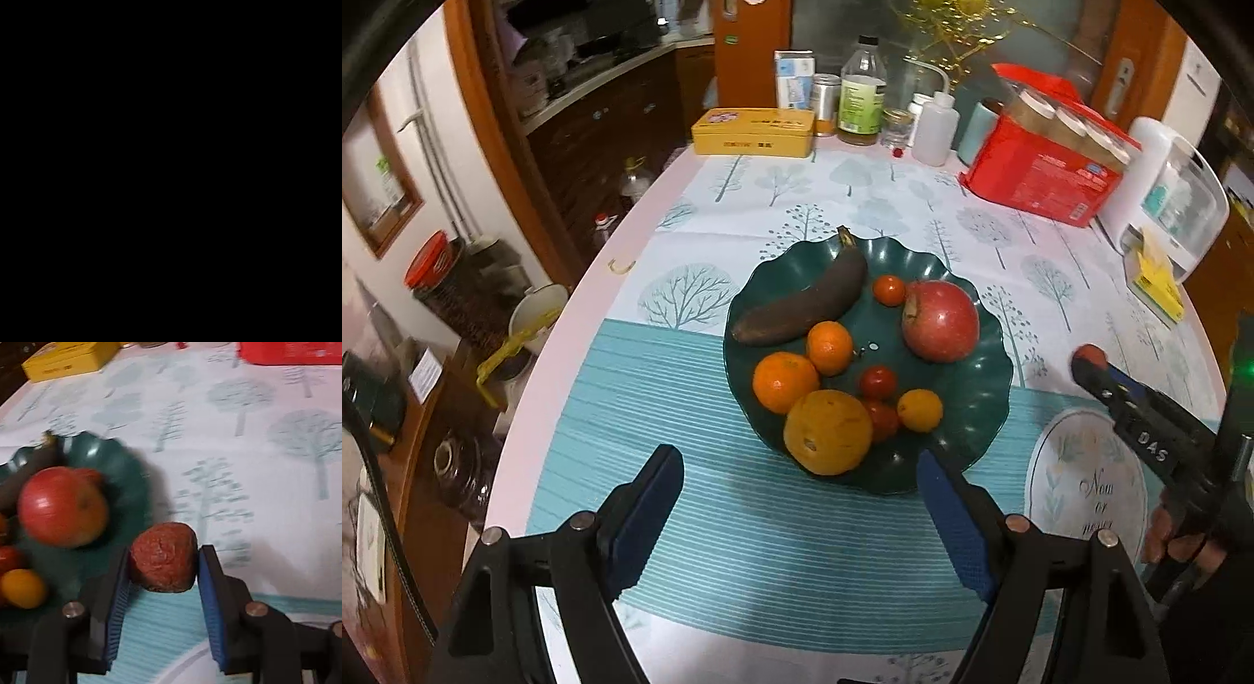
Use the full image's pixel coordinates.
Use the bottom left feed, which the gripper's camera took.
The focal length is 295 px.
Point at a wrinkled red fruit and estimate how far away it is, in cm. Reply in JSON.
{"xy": [162, 554], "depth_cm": 10.9}
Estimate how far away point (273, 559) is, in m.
0.198
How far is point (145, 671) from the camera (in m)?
0.162
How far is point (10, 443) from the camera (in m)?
0.403
